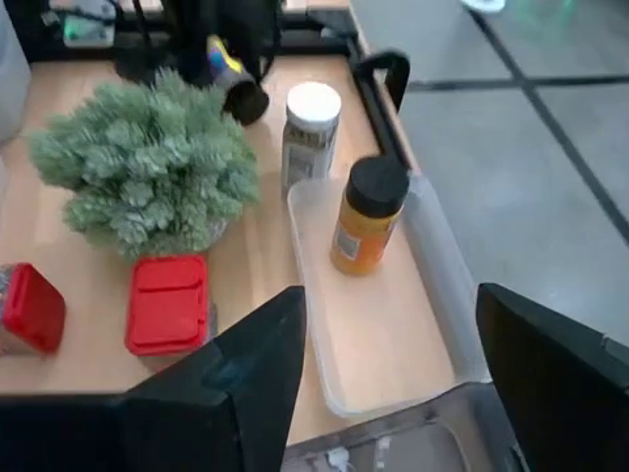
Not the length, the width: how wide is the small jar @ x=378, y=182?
4.3 centimetres
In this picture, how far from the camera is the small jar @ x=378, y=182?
30.6 centimetres
